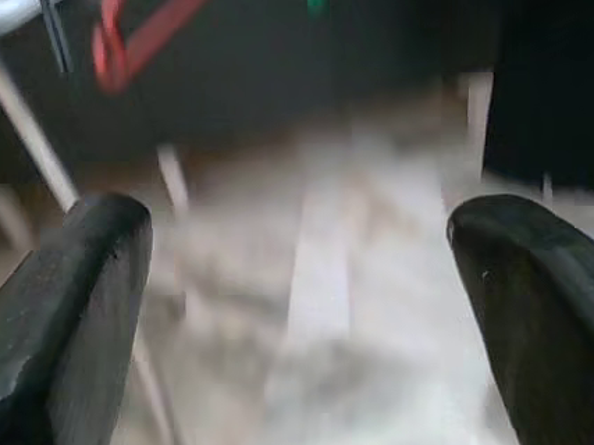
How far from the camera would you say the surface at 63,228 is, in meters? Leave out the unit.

0.082

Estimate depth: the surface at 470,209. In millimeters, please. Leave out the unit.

99

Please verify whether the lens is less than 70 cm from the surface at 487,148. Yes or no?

no

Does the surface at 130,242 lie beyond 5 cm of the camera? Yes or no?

yes

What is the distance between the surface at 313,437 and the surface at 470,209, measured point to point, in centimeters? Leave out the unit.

83.2

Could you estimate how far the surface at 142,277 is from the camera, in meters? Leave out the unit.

0.102

